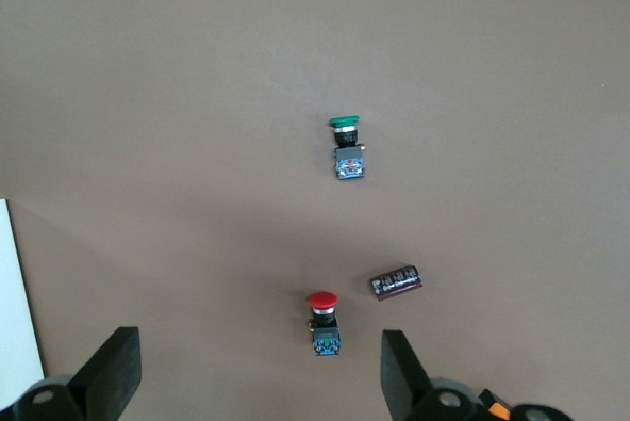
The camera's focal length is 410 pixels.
In this wrist-cam shot, is the red button seen at (322, 321) right of the fingers? (yes/no)
yes
tcp to the red button seen at (322, 321) along the approach axis, how far
Give it in inches.
14.3 in more.
